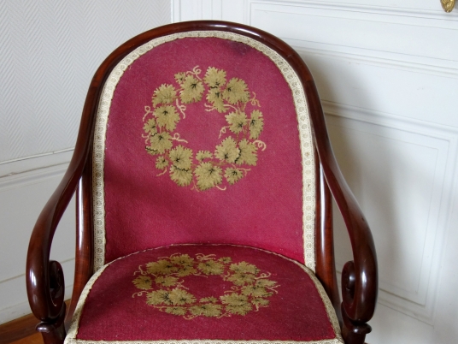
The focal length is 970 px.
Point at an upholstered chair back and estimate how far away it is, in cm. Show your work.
Pixel: (202, 149)
Endpoints: (95, 135), (314, 164)
Span in the image = √((314 − 95)² + (164 − 135)²) = 221 px
True span ≈ 44.1 cm
Distance from the camera = focal length × true span ÷ span in the image = 970 × 44.1 ÷ 221 = 193.6 cm
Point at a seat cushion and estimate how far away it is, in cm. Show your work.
Pixel: (203, 319)
Endpoints: (73, 319), (337, 319)
Span in the image = 337 − 73 = 264 px
True span ≈ 45.3 cm
Distance from the camera = focal length × true span ÷ span in the image = 970 × 45.3 ÷ 264 = 166.4 cm
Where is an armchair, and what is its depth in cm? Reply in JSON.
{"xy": [204, 247], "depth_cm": 195.4}
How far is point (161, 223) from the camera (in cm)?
196.2
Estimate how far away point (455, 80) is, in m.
1.92
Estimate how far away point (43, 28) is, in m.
2.25
